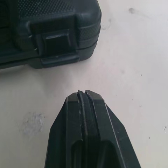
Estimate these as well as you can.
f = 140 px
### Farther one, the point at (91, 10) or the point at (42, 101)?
point at (42, 101)

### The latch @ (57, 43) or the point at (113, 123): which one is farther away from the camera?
latch @ (57, 43)

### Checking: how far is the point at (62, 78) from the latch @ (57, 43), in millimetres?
38

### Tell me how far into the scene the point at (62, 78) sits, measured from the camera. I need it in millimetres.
132

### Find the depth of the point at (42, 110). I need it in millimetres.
122

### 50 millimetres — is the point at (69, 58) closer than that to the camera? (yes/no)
no

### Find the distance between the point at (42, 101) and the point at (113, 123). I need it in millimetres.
79

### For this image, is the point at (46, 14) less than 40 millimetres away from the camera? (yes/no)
no

